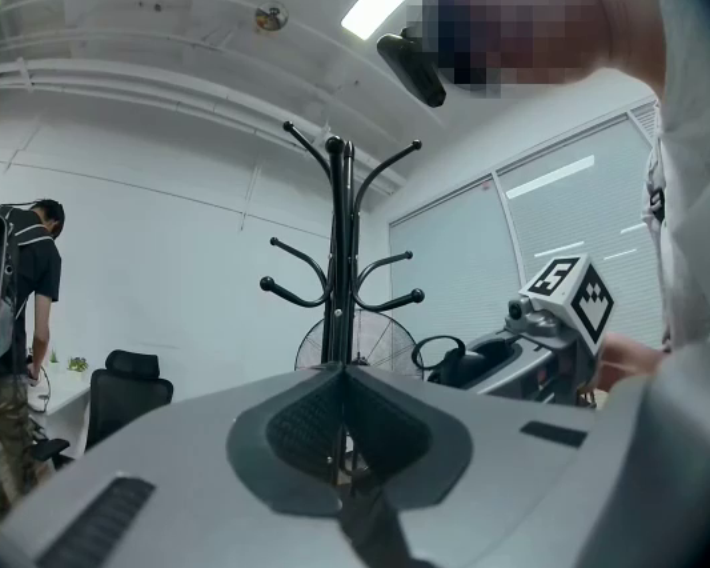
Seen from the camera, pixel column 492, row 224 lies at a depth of 1.21 metres.
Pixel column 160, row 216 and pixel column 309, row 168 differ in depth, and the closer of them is pixel column 160, row 216.
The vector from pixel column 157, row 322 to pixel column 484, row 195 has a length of 2.43 metres.
